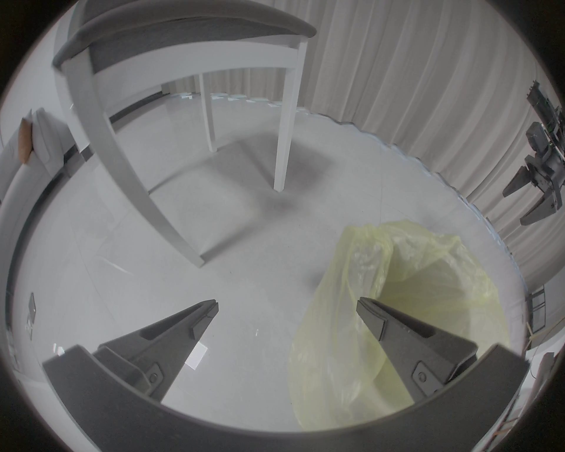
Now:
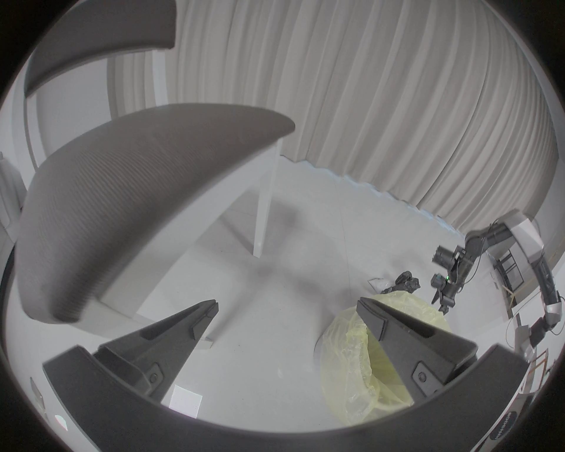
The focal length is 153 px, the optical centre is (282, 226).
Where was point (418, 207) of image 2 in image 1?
[468, 200]
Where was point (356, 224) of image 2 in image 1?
[397, 191]
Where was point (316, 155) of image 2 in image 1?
[363, 119]
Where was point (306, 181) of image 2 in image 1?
[349, 140]
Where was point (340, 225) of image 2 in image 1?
[378, 186]
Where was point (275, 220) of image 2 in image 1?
[307, 164]
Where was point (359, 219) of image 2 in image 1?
[401, 188]
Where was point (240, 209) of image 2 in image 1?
[271, 150]
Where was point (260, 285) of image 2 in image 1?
[273, 218]
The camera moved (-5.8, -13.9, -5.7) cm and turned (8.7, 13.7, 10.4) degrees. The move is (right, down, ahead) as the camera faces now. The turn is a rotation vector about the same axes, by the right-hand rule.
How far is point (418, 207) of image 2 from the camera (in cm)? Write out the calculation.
Same point in image 1: (468, 200)
Lens distortion: too large to triangulate
Depth ≈ 116.8 cm
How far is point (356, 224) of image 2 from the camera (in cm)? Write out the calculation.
Same point in image 1: (397, 191)
Lens distortion: too large to triangulate
Depth ≈ 83.1 cm
